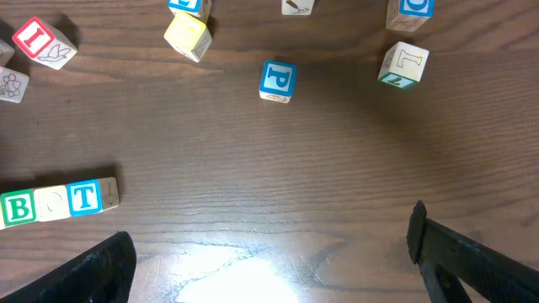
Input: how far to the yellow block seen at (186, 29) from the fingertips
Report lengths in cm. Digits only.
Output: 22.6
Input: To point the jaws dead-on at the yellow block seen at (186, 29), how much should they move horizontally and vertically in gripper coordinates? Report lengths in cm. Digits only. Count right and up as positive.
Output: [-7.5, 6.8]
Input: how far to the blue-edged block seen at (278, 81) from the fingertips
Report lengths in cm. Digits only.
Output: 18.3
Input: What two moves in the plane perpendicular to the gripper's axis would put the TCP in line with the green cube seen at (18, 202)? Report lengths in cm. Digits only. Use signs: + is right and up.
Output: [-22.6, -7.4]
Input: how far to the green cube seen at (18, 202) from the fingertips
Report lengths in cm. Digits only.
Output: 27.1
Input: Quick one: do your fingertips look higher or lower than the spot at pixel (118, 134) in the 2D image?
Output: lower
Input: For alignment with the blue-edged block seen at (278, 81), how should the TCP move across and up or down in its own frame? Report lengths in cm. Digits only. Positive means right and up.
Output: [0.9, 2.5]
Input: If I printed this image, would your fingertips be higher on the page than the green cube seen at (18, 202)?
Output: no
